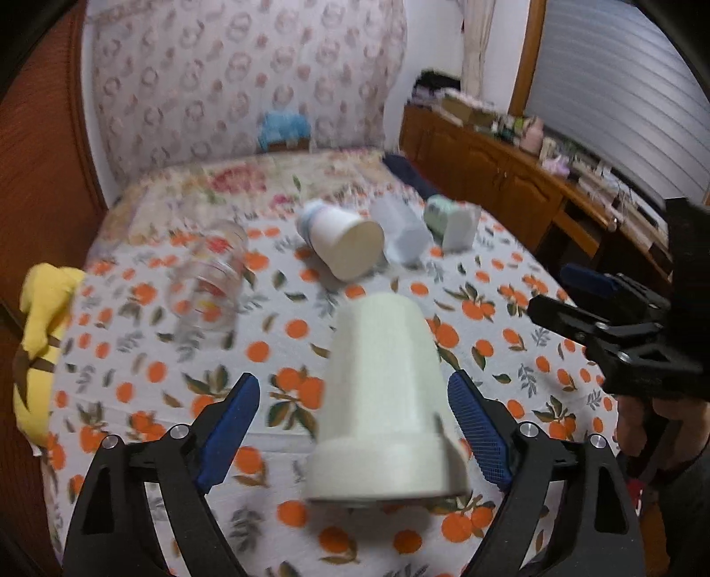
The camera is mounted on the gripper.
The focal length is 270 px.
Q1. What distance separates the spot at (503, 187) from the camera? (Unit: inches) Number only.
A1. 49.2

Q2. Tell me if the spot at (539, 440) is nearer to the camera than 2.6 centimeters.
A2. No

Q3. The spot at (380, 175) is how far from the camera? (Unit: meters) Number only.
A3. 1.163

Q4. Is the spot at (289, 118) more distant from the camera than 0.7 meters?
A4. Yes

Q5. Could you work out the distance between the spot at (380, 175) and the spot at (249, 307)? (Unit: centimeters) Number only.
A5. 110.8

